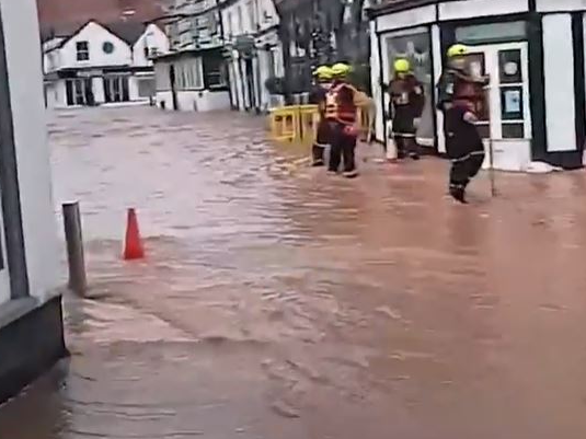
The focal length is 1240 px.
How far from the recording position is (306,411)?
6.89 metres

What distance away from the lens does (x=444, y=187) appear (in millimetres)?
17722

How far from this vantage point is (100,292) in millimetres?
10909

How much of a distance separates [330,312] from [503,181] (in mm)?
9296

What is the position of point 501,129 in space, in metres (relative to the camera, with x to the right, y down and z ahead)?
(3.39, -1.46, 20.13)

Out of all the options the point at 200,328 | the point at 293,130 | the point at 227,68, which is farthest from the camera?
the point at 227,68

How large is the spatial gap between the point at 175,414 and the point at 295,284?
3957 mm

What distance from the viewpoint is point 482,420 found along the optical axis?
648 centimetres

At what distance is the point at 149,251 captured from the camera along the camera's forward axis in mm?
13413

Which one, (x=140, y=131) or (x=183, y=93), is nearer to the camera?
(x=140, y=131)

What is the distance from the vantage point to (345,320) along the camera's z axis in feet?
30.2

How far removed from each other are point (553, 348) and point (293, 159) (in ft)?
58.0

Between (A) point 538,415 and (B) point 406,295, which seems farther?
(B) point 406,295

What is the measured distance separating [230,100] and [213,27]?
28.2 feet

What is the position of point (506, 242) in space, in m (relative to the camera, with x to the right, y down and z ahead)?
(2.13, 0.23, 12.30)

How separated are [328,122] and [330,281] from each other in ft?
34.4

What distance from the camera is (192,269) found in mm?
11972

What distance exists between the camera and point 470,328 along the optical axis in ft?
28.2

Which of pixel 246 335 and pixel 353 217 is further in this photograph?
pixel 353 217

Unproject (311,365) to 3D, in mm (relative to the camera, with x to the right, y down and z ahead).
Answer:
(119, 929, 7908)

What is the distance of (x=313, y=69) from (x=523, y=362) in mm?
30595

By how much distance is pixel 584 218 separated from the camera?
1383 cm

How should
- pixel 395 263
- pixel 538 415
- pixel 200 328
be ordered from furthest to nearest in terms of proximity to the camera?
pixel 395 263
pixel 200 328
pixel 538 415
